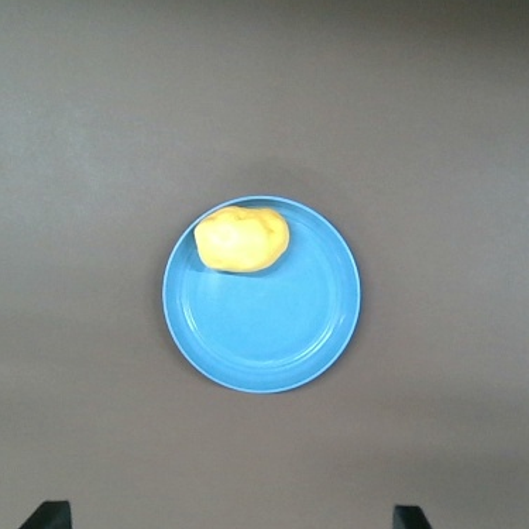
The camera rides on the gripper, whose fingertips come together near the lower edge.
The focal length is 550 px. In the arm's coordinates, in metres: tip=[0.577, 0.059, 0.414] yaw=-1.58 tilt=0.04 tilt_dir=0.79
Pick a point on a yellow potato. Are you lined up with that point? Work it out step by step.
Yellow potato: at (239, 237)
Where the gripper would land: (269, 338)
Offset right in the picture ≈ -0.025 m
Offset up in the picture ≈ 0.102 m
Picture right, in the arm's axes = (cos(yaw), sin(yaw)) = (cos(-1.58), sin(-1.58)) = (-0.009, -1.000)
Picture up, in the arm's axes = (-sin(yaw), cos(yaw)) = (1.000, -0.009)
Move = offset right × picture right + offset up × picture up = -0.025 × (-0.009, -1.000) + 0.102 × (1.000, -0.009) = (0.102, 0.024) m
Goal = tip + move = (0.577, 0.059) + (0.102, 0.024) = (0.679, 0.083) m
Distance to move = √(0.102² + 0.024²) = 0.105 m
Lined up (within 0.02 m)? 0.105 ≥ 0.02, so no
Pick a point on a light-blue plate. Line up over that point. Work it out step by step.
Light-blue plate: at (261, 332)
Where the gripper would land: (269, 338)
Offset right in the picture ≈ -0.007 m
Offset up in the picture ≈ 0.007 m
Picture right, in the arm's axes = (cos(yaw), sin(yaw)) = (cos(-1.58), sin(-1.58)) = (-0.009, -1.000)
Picture up, in the arm's axes = (-sin(yaw), cos(yaw)) = (1.000, -0.009)
Move = offset right × picture right + offset up × picture up = -0.007 × (-0.009, -1.000) + 0.007 × (1.000, -0.009) = (0.007, 0.007) m
Goal = tip + move = (0.577, 0.059) + (0.007, 0.007) = (0.584, 0.066) m
Distance to move = √(0.007² + 0.007²) = 0.010 m
Lined up already (within 0.02 m)? 0.010 < 0.02, so yes
